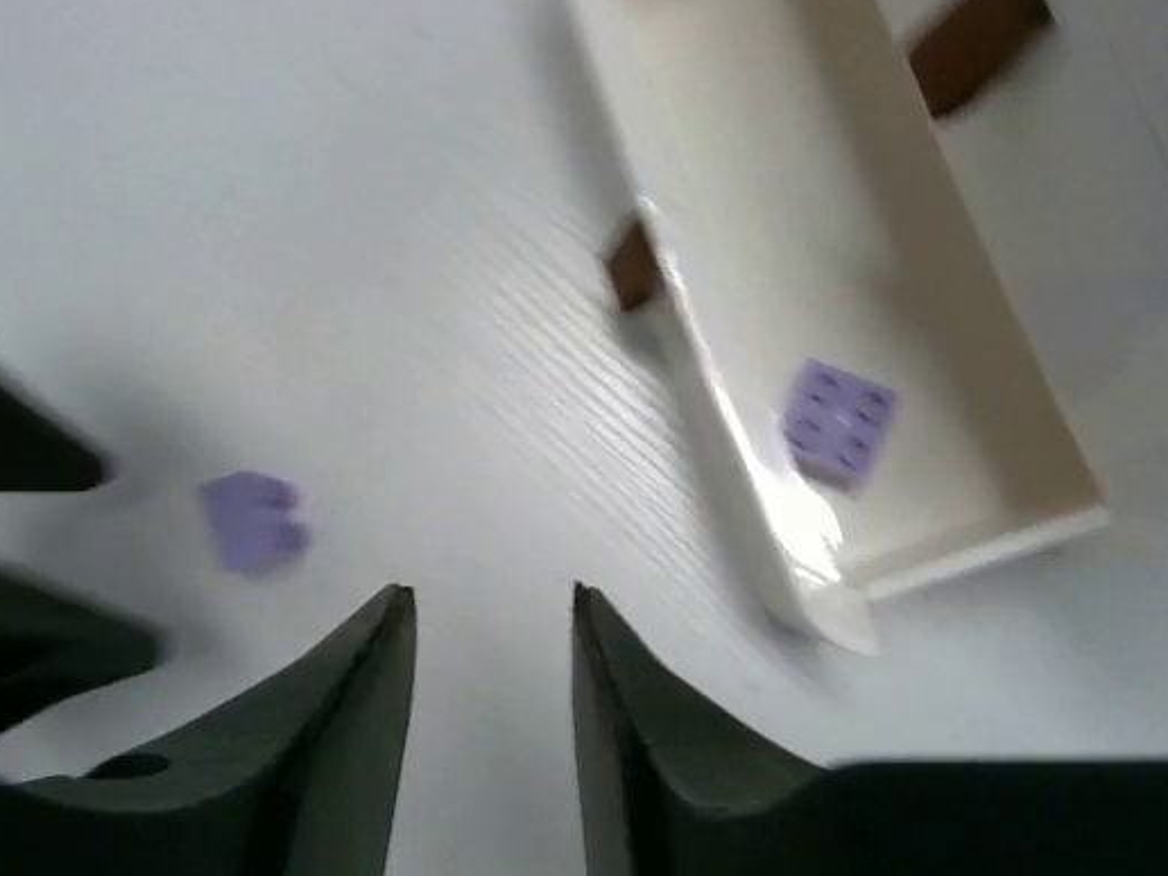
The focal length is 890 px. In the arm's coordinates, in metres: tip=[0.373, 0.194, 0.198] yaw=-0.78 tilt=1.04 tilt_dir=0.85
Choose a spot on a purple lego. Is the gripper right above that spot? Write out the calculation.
Purple lego: at (838, 415)
Where the gripper would land: (563, 624)
Error right in the picture ≈ 0.092 m
Error up in the picture ≈ 0.067 m
Picture right, in the arm's axes = (cos(yaw), sin(yaw)) = (cos(-0.78), sin(-0.78)) = (0.711, -0.703)
Picture up, in the arm's axes = (-sin(yaw), cos(yaw)) = (0.703, 0.711)
Move = error right · picture right + error up · picture up = 0.092 · (0.711, -0.703) + 0.067 · (0.703, 0.711) = (0.113, -0.017) m
New position = tip + move = (0.373, 0.194) + (0.113, -0.017) = (0.486, 0.177) m
Distance to move = √(0.113² + (-0.017)²) = 0.114 m
Lined up (within 0.02 m)? 0.114 ≥ 0.02, so no
